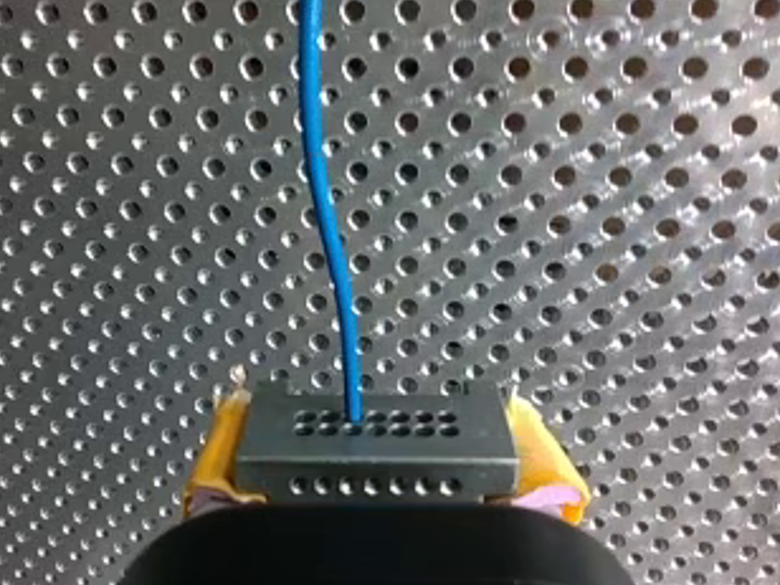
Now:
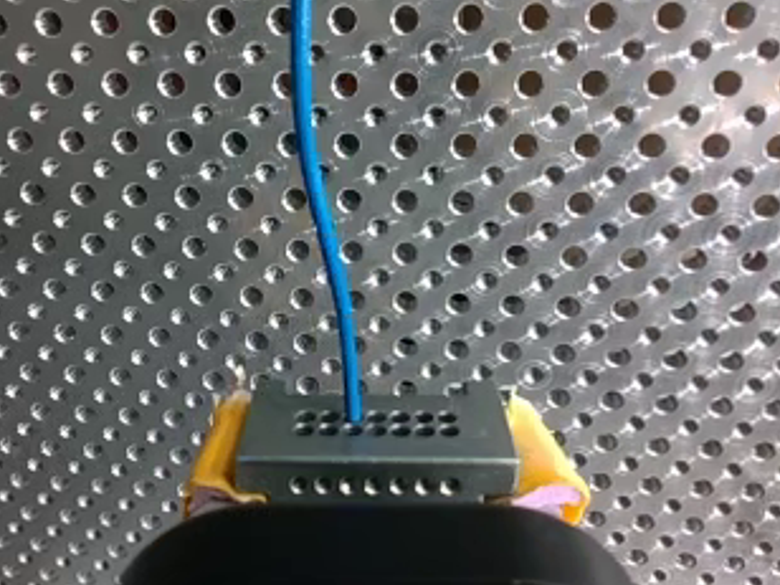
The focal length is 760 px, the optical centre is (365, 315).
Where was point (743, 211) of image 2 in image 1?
[758, 236]
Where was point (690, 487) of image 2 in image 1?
[709, 481]
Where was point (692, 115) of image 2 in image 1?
[713, 151]
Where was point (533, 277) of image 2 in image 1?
[569, 290]
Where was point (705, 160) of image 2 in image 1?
[724, 191]
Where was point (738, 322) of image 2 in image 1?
[753, 334]
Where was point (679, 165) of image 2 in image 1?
[702, 196]
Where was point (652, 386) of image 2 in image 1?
[675, 389]
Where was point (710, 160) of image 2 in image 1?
[728, 192]
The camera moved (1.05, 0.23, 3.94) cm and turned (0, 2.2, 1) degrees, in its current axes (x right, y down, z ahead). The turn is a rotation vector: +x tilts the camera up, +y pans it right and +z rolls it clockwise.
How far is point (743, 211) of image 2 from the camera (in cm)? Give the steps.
Match in image 1: (758, 236)
Lens distortion: small
Corrected for the turn = (758, 236) rotated by (0, -2.2, -1) degrees = (720, 231)
Parallax in x = 720 − 743 = -23 px
Pixels from centre = 720 − 365 = 355 px
Depth = (focal length × move right − pixels from centre × move ahead) ÷ parallax = (760 × 1.05 − 355 × 3.94) ÷ (-23) = (798 − 1398.7) ÷ (-23) = -600.7 ÷ (-23) = 26.1 cm
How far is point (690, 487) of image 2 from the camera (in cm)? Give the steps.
Match in image 1: (709, 481)
Lens distortion: small
Corrected for the turn = (709, 481) rotated by (0, -2.2, -1) degrees = (677, 473)
Parallax in y = 473 − 487 = -14 px
Pixels from centre = 473 − 315 = 158 px
Depth = (focal length × move down − pixels from centre × move ahead) ÷ parallax = (760 × 0.23 − 158 × 3.94) ÷ (-14) = (174.8 − 622.52) ÷ (-14) = -447.72 ÷ (-14) = 32.0 cm
